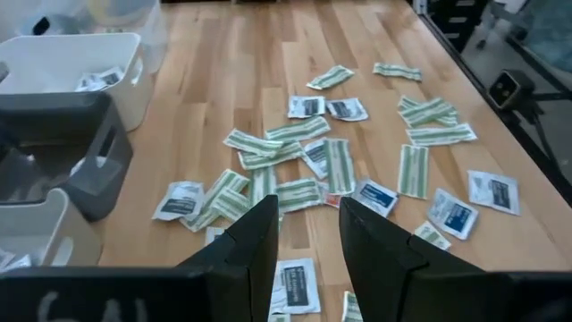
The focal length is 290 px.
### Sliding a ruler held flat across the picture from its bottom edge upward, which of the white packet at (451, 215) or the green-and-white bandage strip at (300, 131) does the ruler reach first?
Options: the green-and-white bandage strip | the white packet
the white packet

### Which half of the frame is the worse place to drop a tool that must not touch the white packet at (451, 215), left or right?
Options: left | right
right

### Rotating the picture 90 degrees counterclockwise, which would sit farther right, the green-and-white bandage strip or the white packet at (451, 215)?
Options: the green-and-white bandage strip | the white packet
the white packet

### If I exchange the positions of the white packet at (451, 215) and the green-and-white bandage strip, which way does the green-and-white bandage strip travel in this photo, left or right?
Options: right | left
right

